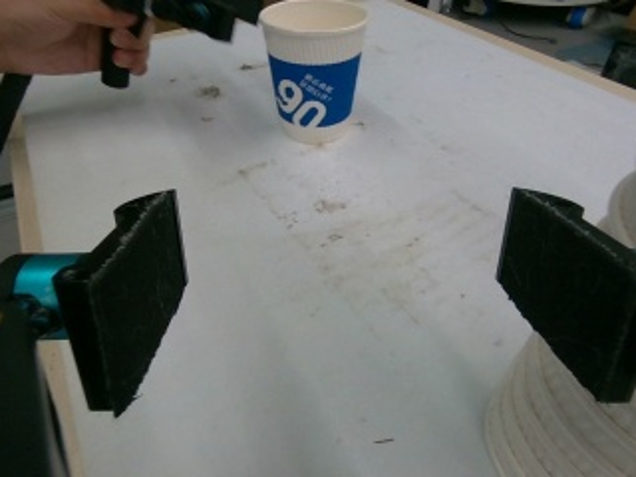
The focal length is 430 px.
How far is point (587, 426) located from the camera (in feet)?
0.41

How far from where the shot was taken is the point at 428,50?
19.85 inches

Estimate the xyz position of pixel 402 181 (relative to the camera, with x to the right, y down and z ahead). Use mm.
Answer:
(61, -41, 317)

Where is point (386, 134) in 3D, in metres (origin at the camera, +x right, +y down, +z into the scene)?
(0.058, -0.088, 0.366)

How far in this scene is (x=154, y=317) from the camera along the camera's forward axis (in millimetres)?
91

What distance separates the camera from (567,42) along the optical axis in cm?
235.1

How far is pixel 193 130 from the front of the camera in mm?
371

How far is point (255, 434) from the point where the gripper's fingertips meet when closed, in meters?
0.11

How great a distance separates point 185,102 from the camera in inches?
16.08

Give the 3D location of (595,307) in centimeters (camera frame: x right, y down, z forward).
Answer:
(5.0, 1.2, 7.9)

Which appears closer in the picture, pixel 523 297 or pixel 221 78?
pixel 523 297

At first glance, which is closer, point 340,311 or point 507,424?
point 507,424

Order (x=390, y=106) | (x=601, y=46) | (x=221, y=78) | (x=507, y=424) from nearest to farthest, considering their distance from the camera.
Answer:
(x=507, y=424), (x=390, y=106), (x=221, y=78), (x=601, y=46)

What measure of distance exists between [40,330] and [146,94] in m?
0.40

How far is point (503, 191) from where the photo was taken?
308 millimetres

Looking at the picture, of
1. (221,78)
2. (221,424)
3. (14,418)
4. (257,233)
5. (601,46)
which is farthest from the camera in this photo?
(601,46)

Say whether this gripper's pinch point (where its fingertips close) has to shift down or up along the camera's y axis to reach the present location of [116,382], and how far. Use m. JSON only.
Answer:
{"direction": "down", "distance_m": 0.019}

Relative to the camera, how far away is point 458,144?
355 millimetres

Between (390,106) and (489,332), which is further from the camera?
(390,106)

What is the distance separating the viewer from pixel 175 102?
409 millimetres

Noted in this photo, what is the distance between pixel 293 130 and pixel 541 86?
26.4cm

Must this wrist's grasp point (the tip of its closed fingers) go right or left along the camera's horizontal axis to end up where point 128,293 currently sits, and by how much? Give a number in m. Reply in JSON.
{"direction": "left", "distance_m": 0.042}

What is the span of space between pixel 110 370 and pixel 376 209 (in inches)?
9.28

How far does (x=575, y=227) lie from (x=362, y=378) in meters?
0.14

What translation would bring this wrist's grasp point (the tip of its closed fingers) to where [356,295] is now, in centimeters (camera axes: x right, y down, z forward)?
(1.5, 2.5, 12.8)

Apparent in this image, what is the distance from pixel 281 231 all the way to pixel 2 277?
0.668 feet

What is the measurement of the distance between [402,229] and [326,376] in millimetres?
114
